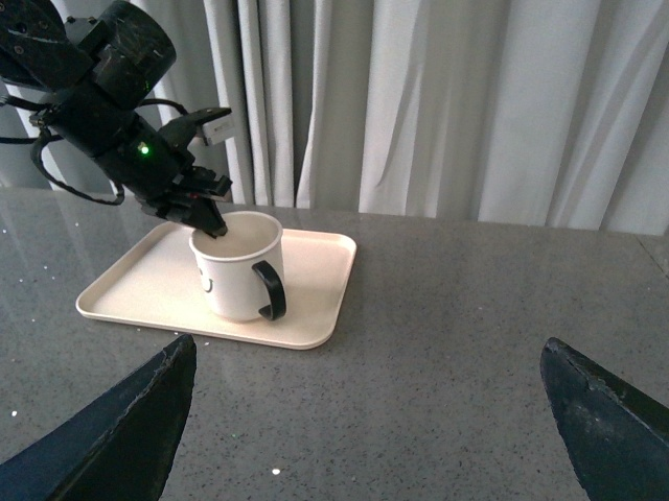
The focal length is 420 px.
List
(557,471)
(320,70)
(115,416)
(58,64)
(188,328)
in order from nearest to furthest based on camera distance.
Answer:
1. (115,416)
2. (58,64)
3. (557,471)
4. (188,328)
5. (320,70)

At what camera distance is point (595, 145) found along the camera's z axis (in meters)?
0.539

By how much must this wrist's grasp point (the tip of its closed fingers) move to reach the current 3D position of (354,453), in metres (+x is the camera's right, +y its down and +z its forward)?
(0.008, 0.135, 0.228)

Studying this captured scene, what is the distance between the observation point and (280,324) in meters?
0.453

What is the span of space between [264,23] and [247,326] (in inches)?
15.56

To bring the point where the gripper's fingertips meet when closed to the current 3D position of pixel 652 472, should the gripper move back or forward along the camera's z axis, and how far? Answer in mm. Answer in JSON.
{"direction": "back", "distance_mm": 31}

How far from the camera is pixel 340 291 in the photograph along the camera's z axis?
49.8 cm

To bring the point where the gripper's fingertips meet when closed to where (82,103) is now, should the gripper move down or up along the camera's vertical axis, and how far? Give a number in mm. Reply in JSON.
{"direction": "up", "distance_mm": 135}

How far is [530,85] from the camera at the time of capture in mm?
517

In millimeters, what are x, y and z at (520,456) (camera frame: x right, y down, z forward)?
(146, 159, 326)

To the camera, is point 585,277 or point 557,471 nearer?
point 557,471

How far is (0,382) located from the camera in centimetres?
38.7

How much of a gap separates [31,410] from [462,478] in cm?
36.7

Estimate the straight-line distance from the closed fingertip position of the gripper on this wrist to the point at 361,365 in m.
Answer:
0.318

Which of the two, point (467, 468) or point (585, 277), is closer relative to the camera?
point (467, 468)

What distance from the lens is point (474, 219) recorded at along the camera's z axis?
2.190 ft

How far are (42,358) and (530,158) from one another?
24.84 inches

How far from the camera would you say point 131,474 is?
73mm

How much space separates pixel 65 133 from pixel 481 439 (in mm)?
407

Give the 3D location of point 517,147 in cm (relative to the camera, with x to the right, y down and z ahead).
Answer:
(25.2, -14.8, 56.9)

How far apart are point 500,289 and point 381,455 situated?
272mm

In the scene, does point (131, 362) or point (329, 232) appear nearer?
point (131, 362)

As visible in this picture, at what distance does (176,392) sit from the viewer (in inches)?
3.41

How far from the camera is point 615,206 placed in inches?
23.66

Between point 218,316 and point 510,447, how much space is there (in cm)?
31.1

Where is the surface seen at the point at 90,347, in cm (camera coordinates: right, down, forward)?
(-25.3, 9.5, 42.7)

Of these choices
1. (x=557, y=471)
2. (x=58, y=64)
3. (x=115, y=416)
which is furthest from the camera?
(x=557, y=471)
